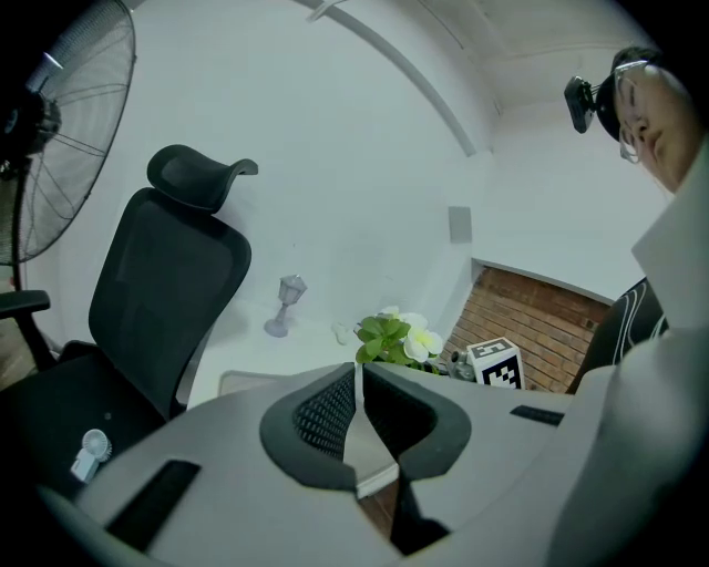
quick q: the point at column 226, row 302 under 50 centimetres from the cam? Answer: yes
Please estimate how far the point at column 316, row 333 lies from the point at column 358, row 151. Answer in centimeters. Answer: 71.7 centimetres
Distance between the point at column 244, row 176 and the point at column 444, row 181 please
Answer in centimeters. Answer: 98.3 centimetres
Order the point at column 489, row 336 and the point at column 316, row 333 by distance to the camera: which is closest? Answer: the point at column 316, row 333
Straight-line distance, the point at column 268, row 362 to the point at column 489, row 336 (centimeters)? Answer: 106.1 centimetres
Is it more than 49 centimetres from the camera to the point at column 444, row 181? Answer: yes
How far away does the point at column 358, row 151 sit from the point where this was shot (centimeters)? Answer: 55.8 centimetres
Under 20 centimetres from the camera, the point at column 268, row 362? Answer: no
